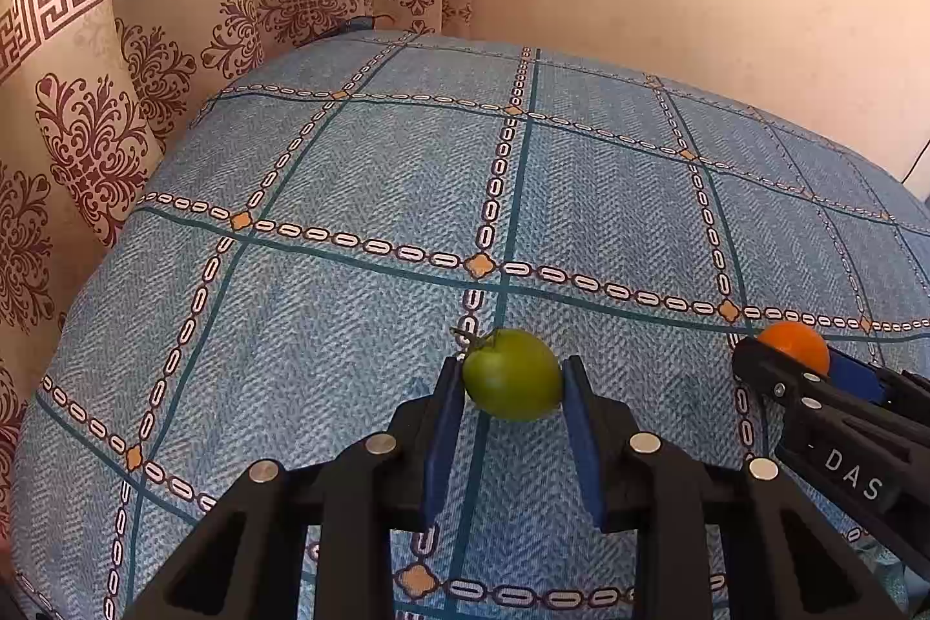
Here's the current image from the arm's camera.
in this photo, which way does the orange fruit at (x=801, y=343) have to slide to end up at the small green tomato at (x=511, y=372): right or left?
left
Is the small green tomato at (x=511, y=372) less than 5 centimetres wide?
yes
